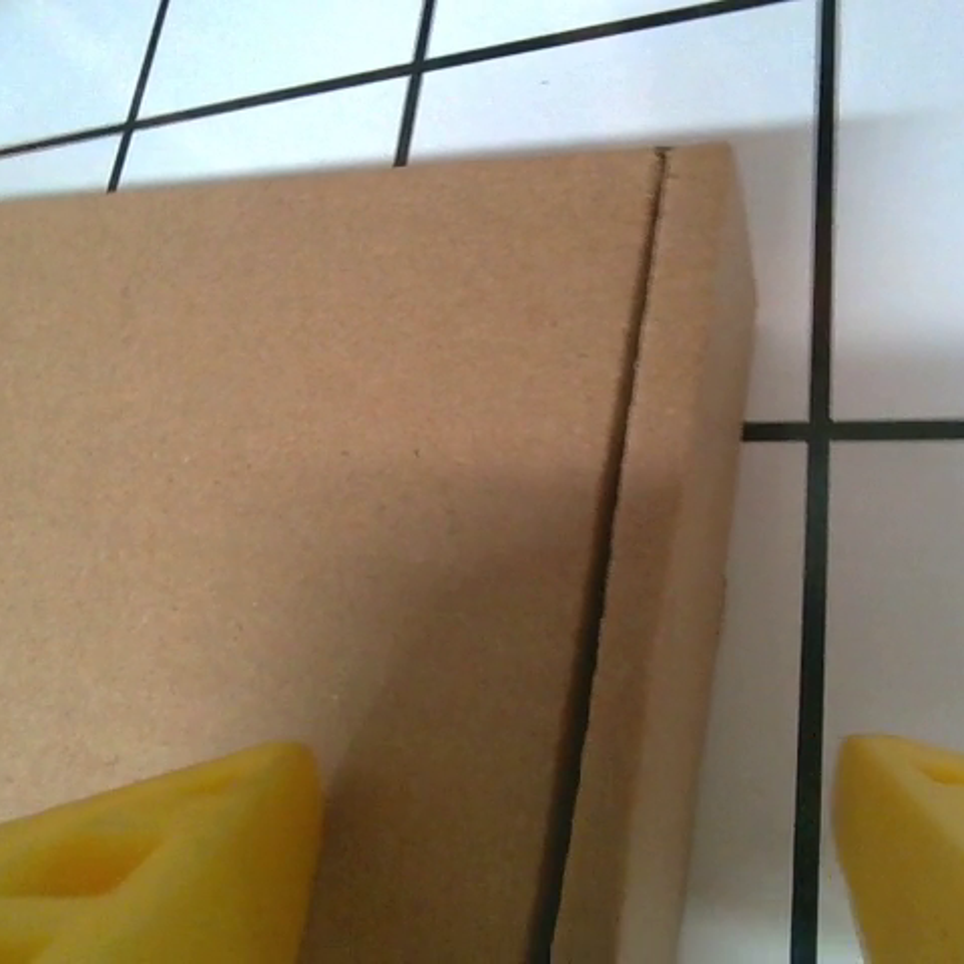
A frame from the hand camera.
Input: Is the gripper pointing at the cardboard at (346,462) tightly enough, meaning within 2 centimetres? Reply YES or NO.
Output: NO.
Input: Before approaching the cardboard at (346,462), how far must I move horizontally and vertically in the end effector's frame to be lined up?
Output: It's 3.2 centimetres to the left and 2.6 centimetres up in the gripper's frame.
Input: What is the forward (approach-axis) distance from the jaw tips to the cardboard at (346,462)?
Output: That'd be 3.3 centimetres.
